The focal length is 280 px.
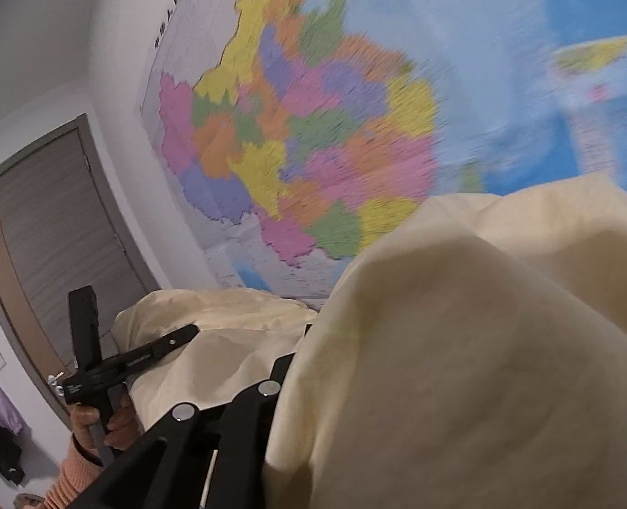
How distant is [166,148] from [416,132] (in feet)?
1.910

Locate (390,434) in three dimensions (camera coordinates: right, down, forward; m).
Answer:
(0.023, 0.056, 0.072)

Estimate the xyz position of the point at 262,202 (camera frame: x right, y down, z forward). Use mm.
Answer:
(-83, -85, 448)

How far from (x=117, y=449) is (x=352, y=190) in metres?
0.416

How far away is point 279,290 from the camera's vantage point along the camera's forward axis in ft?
1.865

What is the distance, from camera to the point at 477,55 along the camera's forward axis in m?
0.162

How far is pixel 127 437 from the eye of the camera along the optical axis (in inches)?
8.47

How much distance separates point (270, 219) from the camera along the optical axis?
458mm

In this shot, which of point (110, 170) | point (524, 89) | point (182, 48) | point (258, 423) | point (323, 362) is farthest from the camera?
point (110, 170)

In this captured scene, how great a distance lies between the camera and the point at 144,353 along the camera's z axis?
0.242 meters

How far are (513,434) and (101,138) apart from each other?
1540 mm

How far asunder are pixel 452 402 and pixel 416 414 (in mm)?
12

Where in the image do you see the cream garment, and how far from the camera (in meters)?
(486, 380), 0.067 meters

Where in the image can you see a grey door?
(54, 226)

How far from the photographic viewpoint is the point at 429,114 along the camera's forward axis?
0.729 ft

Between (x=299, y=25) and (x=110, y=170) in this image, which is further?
(x=110, y=170)

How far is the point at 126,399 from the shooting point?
0.790 feet

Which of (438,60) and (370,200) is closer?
(438,60)

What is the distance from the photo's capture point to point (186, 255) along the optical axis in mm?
840

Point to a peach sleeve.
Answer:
(68, 481)
